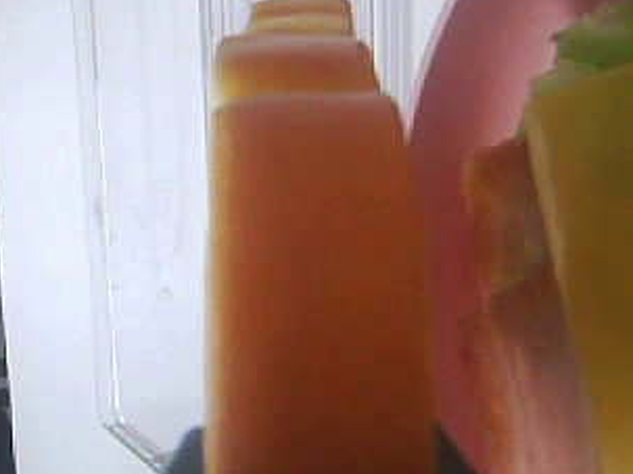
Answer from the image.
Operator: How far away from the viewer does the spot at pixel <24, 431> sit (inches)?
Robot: 28.4 in.
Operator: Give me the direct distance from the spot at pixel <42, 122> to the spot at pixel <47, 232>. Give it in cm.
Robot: 6.8 cm.
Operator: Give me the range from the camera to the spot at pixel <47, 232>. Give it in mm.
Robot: 628 mm.
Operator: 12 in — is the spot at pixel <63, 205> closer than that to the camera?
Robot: No.
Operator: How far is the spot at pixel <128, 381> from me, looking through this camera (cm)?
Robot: 42.6 cm.
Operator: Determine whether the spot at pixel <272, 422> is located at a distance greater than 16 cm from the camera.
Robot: No.
